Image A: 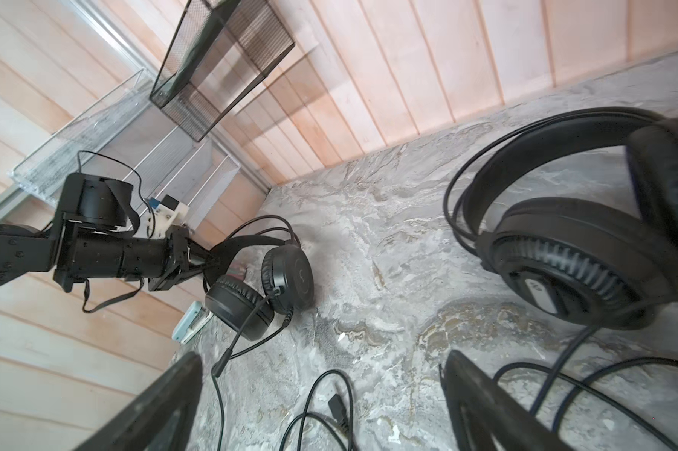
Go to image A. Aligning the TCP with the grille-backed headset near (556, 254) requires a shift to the right.
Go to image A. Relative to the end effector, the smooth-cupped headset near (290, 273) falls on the left.
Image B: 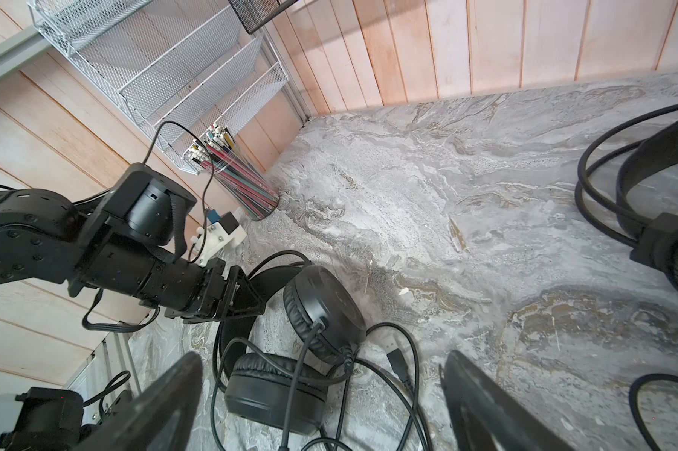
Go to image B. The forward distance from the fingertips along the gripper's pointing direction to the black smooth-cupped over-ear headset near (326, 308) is 12 centimeters.
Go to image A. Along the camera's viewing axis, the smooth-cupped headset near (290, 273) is 34 centimeters out.
